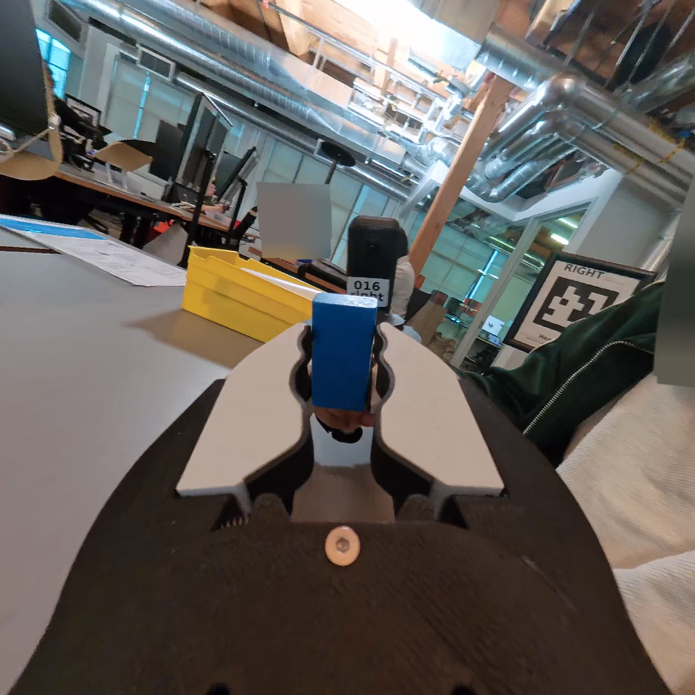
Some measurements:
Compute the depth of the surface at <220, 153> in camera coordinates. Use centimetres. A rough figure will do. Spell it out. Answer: One hundred twenty-six centimetres.
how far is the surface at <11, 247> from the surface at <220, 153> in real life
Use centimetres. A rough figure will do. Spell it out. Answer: One hundred ten centimetres.
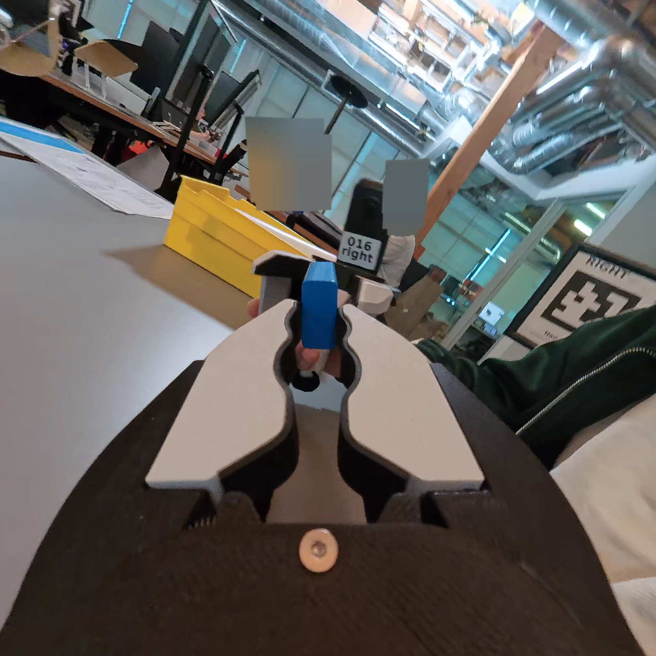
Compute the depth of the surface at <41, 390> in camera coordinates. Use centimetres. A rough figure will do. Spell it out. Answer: Eighteen centimetres.
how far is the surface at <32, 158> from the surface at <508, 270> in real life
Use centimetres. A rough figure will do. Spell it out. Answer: Four hundred twenty-six centimetres.
